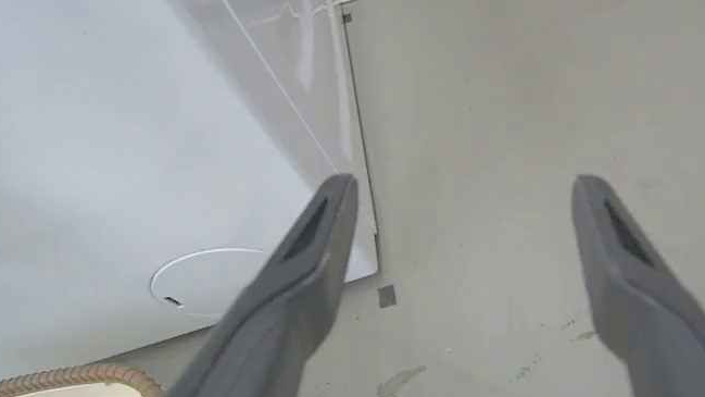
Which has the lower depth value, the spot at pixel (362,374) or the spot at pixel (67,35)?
the spot at pixel (67,35)
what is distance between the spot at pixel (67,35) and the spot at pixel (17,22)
2.0 cm
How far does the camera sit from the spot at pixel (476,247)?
50.3 cm
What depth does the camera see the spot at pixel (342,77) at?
62.5 cm
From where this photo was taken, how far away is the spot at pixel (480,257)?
49.6 cm
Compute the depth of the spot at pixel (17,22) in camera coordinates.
26.1 cm
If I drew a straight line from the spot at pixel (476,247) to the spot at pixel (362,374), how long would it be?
15.3 cm
